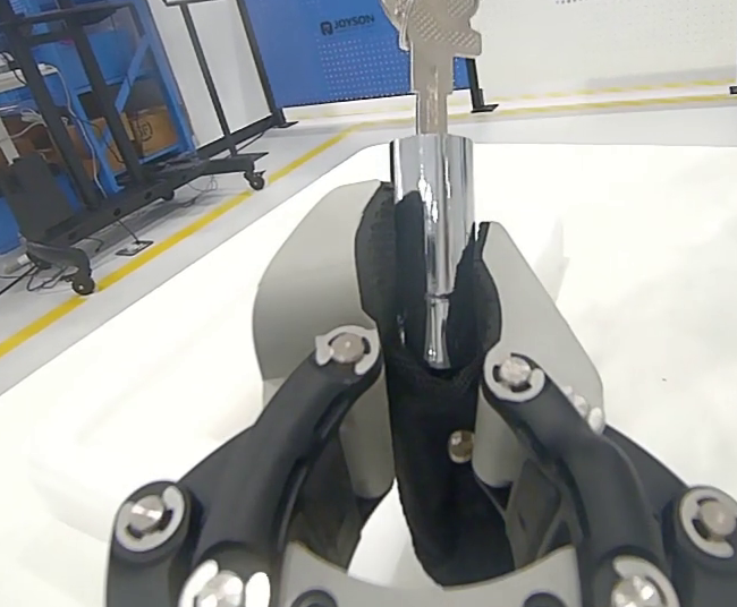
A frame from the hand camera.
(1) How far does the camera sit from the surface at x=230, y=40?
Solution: 3.62 meters
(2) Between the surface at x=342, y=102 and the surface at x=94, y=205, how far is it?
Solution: 2.05 meters
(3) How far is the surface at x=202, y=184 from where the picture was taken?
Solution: 3.08 meters
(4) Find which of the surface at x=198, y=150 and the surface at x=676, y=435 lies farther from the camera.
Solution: The surface at x=198, y=150
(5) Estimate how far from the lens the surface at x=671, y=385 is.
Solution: 0.28 meters
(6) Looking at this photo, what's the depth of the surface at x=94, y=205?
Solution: 2.45 meters
